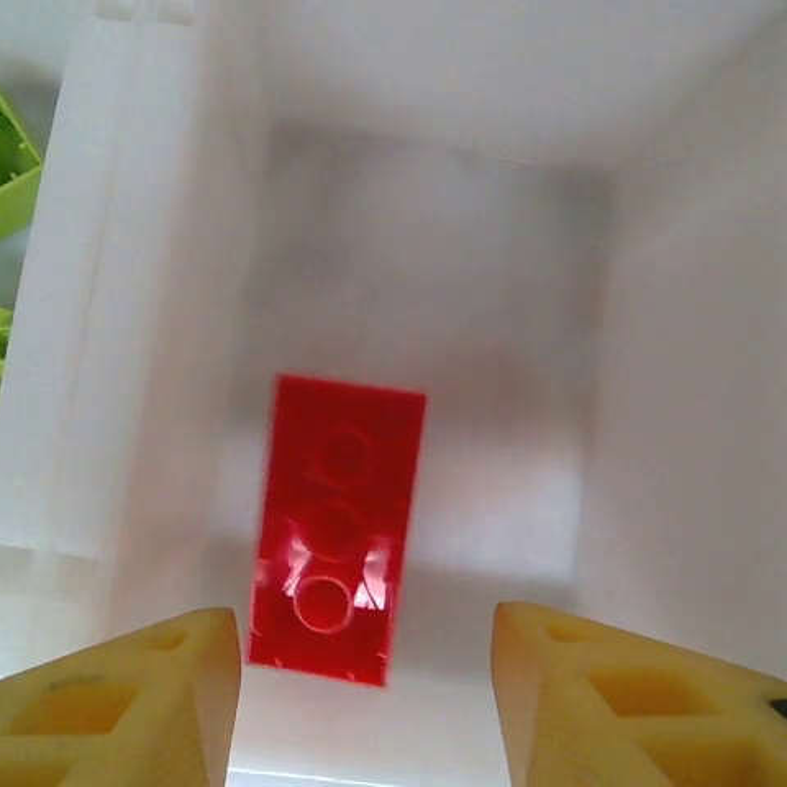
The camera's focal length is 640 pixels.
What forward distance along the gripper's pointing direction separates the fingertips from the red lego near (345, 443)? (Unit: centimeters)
3 cm
